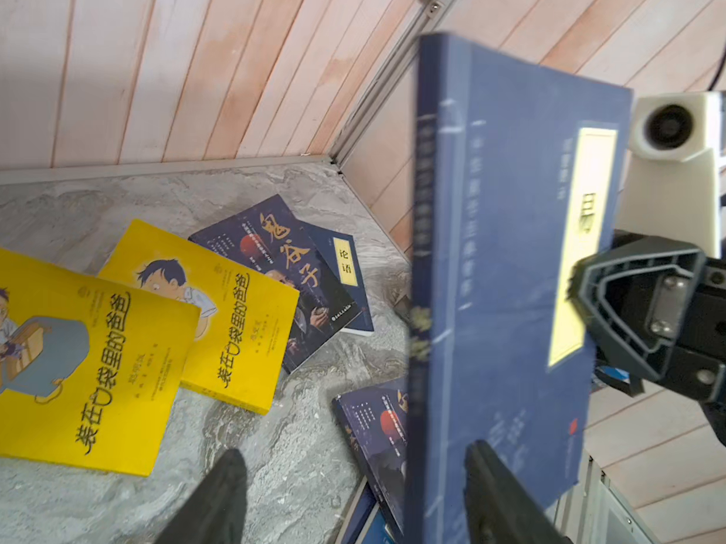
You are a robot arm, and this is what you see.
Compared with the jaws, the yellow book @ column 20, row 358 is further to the left in the image.
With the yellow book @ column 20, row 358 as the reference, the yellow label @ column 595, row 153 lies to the right in the picture.
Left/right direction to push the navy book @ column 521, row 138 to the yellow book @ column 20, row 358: left.
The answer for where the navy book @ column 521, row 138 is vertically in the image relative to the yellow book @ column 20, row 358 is up.
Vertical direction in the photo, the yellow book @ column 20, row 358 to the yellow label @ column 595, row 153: up.
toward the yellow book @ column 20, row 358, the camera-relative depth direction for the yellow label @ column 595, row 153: farther
